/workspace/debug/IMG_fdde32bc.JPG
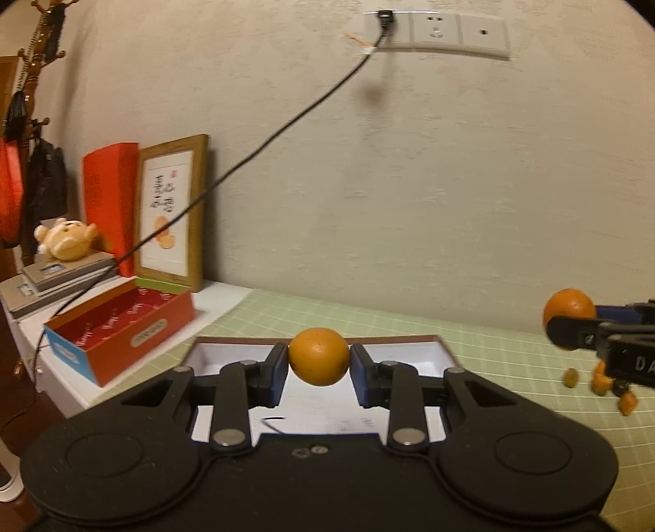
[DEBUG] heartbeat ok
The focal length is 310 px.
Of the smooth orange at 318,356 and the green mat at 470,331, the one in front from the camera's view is the smooth orange.
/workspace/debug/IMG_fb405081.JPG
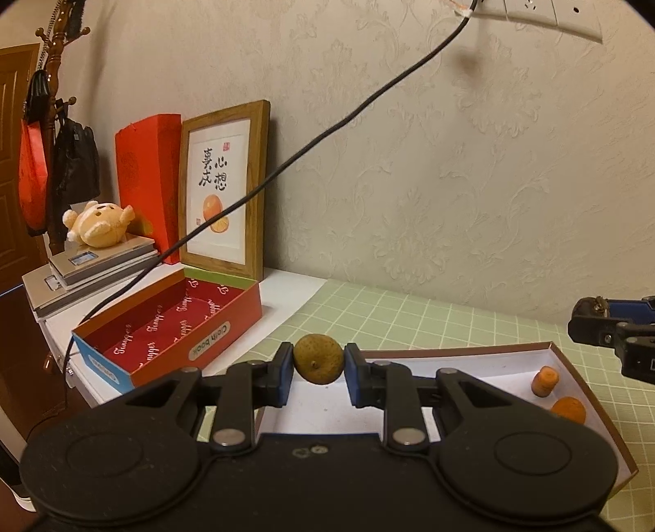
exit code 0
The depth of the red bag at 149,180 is 24.6 inches.
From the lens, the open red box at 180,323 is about 17.6 inches away.
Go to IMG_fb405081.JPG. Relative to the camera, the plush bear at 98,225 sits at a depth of 22.8 inches.
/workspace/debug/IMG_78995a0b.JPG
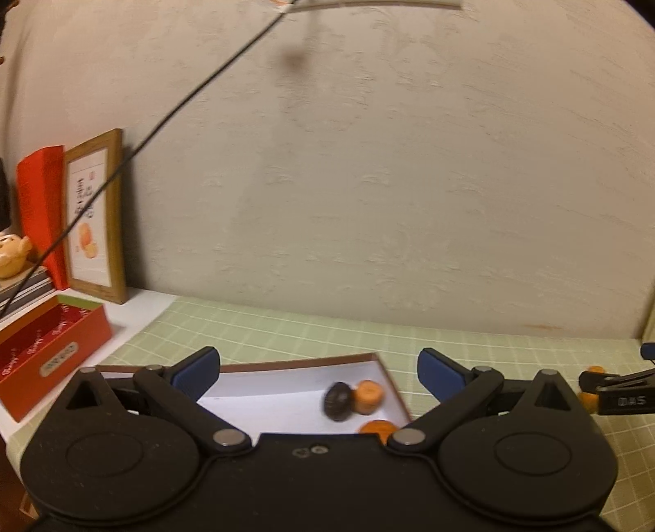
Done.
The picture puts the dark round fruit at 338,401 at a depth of 10.8 inches.
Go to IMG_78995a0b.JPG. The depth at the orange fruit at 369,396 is 10.9 inches.
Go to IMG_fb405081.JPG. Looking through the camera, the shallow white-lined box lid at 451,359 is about 12.0 inches away.
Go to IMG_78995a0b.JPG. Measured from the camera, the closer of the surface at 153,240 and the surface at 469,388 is the surface at 469,388.
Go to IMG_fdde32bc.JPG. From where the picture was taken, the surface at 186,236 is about 24.6 inches away.
